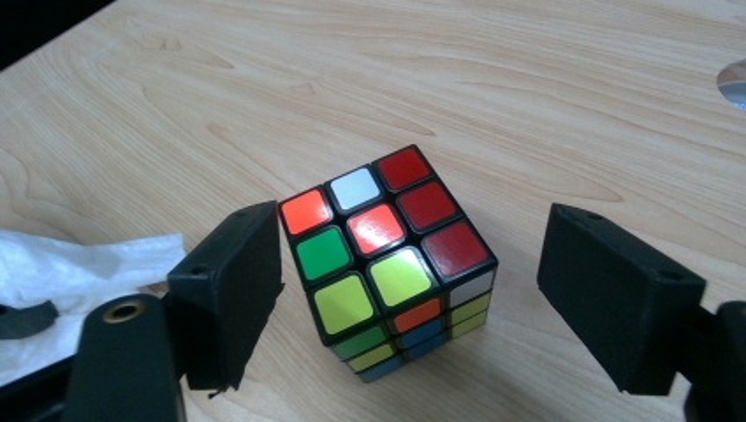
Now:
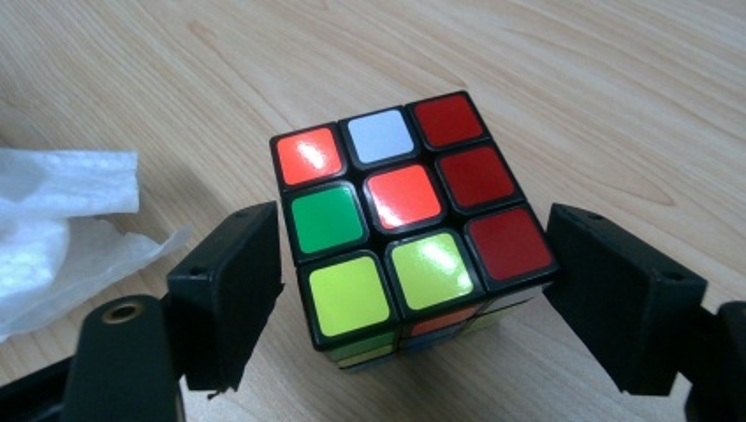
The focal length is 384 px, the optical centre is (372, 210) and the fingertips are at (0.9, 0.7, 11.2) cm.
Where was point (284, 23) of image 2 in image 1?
[281, 112]
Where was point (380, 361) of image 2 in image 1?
[389, 365]
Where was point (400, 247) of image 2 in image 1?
[376, 265]
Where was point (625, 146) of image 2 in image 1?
[574, 159]
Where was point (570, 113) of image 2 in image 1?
[524, 140]
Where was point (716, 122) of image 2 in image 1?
[649, 125]
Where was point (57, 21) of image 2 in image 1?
[108, 144]
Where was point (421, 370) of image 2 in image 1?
[427, 371]
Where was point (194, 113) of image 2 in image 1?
[220, 196]
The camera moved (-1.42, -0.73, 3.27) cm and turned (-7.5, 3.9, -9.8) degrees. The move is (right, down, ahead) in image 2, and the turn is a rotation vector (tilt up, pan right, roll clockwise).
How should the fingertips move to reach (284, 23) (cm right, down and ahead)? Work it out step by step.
Same point in image 1: (281, 112)
Lens distortion: small
With the camera's turn undone = (281, 112) rotated by (7.5, -3.9, 9.8) degrees = (272, 37)
Parallax in y = 37 - 23 = 14 px
Pixels from centre = 37 - 210 = -173 px
Depth = (focal length × move down - pixels from centre × move ahead) / parallax = (384 × (-0.73) - (-173) × 3.27) / 14 = (-280.32 - (-565.71)) / 14 = 285.39 / 14 = 20.4 cm
Right of the camera = (x - centre x) × depth / focal length = (284 - 372) × 20.4 / 384 = -4.7 cm
Down from the camera = (y - centre y) × depth / focal length = (23 - 210) × 20.4 / 384 = -9.9 cm
From the fingertips = (right, down, depth) - fingertips = (-4.7, -9.9, 20.4) - (0.9, 0.7, 11.2) = (-5.6, -10.6, 9.2) cm
Would closing now pinch that exact spot? no
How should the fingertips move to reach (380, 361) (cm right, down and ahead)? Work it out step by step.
Same point in image 1: (389, 365)
Lens distortion: small
With the camera's turn undone = (389, 365) rotated by (7.5, -3.9, 9.8) degrees = (341, 308)
Parallax in y = 308 - 361 = -53 px
Pixels from centre = 308 - 210 = 98 px
Depth = (focal length × move down - pixels from centre × move ahead) / parallax = (384 × (-0.73) - 98 × 3.27) / (-53) = (-280.32 - 320.46) / (-53) = -600.78 / (-53) = 11.3 cm
Right of the camera = (x - centre x) × depth / focal length = (380 - 372) × 11.3 / 384 = 0.2 cm
Down from the camera = (y - centre y) × depth / focal length = (361 - 210) × 11.3 / 384 = 4.4 cm
From the fingertips = (right, down, depth) - fingertips = (0.2, 4.4, 11.3) - (0.9, 0.7, 11.2) = (-0.7, 3.7, 0.1) cm
Would closing now pinch that exact spot? no
